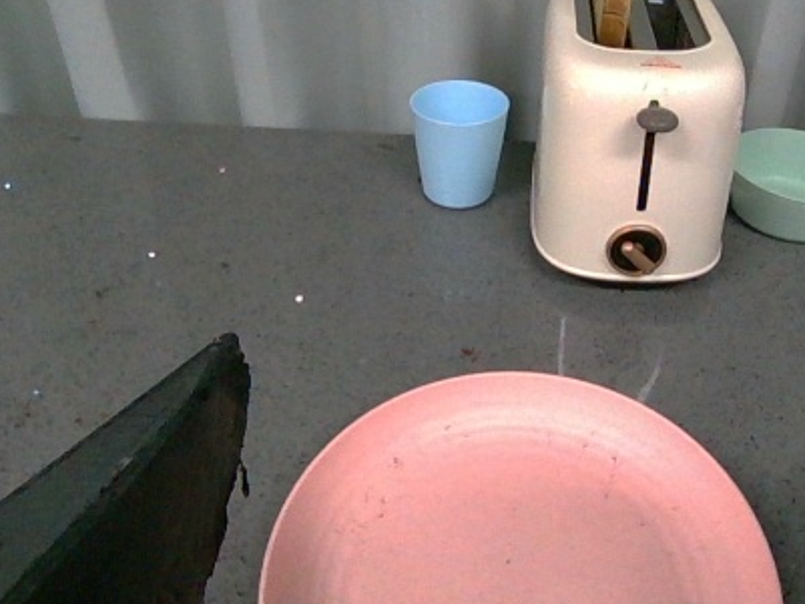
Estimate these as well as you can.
> Should a centred tool travel away from or towards the right side of the frame to grab the toaster?
towards
> Which way, right or left, should the robot turn its wrist to bring the toaster to the middle of the picture?
right
